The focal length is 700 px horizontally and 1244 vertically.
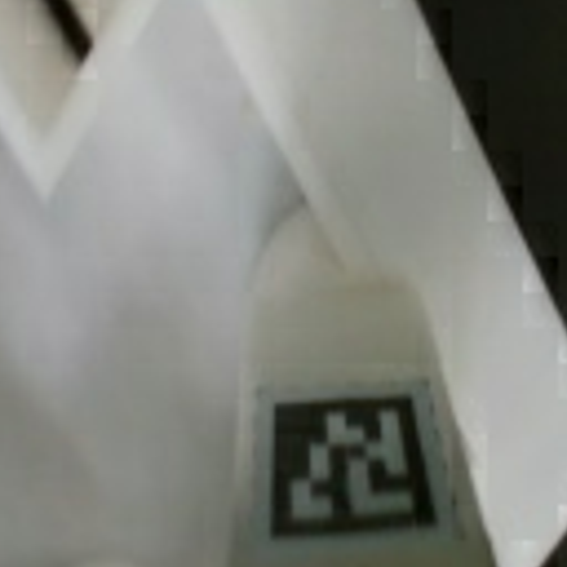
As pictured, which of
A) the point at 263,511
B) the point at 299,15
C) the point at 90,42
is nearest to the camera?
the point at 263,511

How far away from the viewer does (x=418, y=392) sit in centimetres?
9.0

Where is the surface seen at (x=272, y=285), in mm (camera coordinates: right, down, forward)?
(-2, 0, 113)

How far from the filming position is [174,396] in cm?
15.5

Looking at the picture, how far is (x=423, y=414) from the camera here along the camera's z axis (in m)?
0.088

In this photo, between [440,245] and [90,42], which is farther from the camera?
[90,42]

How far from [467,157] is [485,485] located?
37 mm

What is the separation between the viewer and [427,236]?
0.121m

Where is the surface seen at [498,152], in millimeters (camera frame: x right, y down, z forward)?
(46, -16, 150)

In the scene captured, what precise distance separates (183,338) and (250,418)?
67mm

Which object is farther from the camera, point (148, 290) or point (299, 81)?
point (148, 290)

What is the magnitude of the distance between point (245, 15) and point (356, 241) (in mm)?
28

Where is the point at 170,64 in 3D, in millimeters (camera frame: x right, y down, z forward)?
(-22, -24, 141)

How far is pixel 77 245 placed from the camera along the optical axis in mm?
147

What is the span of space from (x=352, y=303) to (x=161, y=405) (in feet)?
0.185

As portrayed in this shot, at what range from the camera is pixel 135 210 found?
0.146 m

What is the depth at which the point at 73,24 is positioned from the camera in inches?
5.60

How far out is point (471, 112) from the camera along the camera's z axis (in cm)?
14.7

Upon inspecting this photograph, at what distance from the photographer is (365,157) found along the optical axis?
118 millimetres

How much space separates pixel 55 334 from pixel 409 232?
0.077 meters

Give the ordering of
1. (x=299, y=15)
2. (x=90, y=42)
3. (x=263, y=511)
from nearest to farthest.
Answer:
(x=263, y=511) < (x=299, y=15) < (x=90, y=42)

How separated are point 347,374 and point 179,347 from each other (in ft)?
0.223
